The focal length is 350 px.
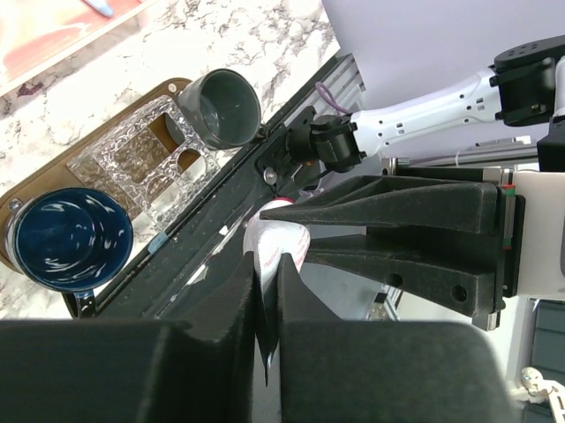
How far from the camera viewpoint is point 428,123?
0.488m

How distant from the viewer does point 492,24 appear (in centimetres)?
62.2

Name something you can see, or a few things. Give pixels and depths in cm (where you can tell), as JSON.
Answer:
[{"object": "clear textured glass dish", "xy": [141, 163]}, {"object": "grey cup", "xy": [221, 107], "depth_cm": 46.8}, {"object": "brown wooden tray", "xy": [169, 88], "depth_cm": 43.7}]

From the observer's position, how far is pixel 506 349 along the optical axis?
2048mm

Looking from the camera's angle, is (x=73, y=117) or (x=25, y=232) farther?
(x=73, y=117)

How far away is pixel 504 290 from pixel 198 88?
1.102 ft

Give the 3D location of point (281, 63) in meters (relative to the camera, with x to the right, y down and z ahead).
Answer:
(-0.008, -0.278, 0.629)

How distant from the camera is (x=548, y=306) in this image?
2.088 m

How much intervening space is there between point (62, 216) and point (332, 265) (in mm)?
286

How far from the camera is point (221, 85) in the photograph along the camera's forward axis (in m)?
0.428

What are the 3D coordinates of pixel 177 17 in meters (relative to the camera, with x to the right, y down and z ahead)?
(-0.149, -0.276, 0.476)

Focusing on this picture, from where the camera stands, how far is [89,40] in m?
0.318

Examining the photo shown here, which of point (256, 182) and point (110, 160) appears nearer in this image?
point (110, 160)

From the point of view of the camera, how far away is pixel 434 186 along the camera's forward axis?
16.5cm

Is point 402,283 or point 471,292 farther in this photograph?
point 402,283

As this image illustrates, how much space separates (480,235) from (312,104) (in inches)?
22.84

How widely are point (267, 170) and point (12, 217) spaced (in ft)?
1.204

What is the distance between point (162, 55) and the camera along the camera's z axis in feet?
1.509
